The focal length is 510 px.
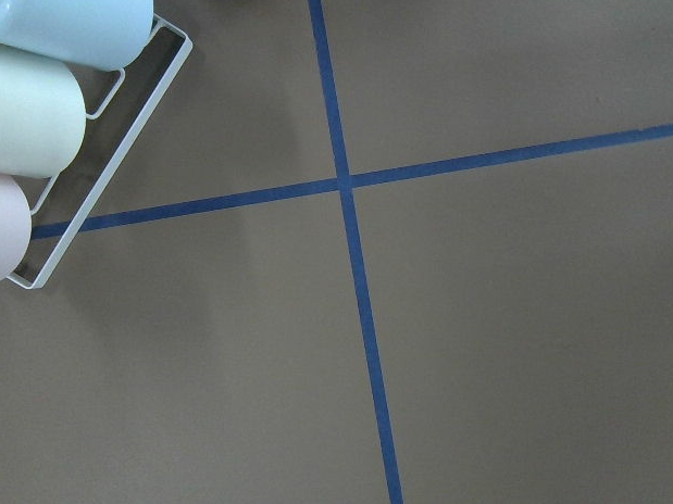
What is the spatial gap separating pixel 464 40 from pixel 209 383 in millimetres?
335

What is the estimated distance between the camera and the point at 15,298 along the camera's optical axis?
15.55 inches

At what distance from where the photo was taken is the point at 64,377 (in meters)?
0.39

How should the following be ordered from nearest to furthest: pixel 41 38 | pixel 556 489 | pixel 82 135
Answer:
pixel 41 38, pixel 82 135, pixel 556 489

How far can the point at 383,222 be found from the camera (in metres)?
0.40

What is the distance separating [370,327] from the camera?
39.5 cm

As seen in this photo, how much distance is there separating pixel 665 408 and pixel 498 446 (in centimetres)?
13.5

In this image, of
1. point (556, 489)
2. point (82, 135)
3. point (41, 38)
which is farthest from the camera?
point (556, 489)

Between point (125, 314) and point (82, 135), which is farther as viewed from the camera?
point (125, 314)

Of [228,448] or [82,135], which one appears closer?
[82,135]

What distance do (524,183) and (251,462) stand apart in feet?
1.00

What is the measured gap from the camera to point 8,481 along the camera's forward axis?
1.288 ft

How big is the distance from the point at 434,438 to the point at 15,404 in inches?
12.94

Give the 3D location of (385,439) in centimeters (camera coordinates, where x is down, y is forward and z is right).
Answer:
(14.6, 39.3, 3.8)

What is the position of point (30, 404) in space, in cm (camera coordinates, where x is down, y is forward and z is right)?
(12.0, 39.4, -23.9)

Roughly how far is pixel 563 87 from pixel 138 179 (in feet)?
1.12

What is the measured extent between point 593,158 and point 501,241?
0.320 feet

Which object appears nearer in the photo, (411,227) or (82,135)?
(82,135)

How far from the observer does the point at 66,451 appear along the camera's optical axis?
393 millimetres

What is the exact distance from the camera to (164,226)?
1.299ft

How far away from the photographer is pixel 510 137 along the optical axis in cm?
39.7

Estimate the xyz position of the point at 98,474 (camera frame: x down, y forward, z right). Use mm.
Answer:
(174, 393, -186)

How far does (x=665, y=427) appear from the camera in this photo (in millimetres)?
393
